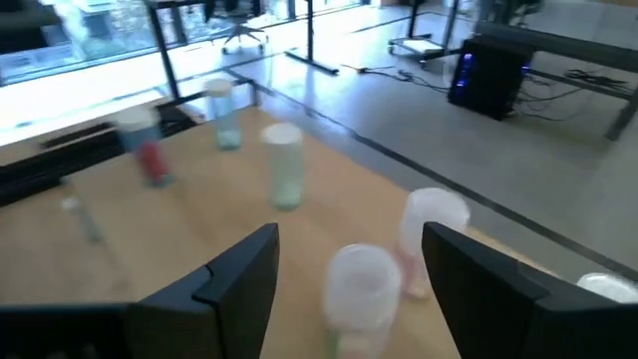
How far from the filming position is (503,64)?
2.228 metres

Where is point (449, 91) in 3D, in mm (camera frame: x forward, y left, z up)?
(2642, -1004, 730)

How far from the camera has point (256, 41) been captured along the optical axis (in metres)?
3.530

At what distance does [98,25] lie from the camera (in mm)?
2918

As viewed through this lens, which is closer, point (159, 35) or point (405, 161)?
point (405, 161)

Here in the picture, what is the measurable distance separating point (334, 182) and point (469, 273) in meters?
0.198

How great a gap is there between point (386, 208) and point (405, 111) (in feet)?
7.583

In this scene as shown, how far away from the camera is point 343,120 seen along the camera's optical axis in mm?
2300

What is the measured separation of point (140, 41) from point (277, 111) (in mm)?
1841

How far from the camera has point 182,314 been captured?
4.7cm

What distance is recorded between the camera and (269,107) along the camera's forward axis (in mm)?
2413

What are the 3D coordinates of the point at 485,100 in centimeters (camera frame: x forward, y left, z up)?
(240.6, -119.2, 59.9)

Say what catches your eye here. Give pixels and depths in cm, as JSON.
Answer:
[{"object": "white-capped bottle", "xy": [360, 289], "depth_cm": 13.4}]

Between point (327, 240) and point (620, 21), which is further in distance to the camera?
point (620, 21)

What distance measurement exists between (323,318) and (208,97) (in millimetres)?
194

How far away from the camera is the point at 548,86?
8.134 ft

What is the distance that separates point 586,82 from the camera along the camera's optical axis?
234.9 cm

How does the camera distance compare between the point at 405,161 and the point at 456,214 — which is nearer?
the point at 456,214
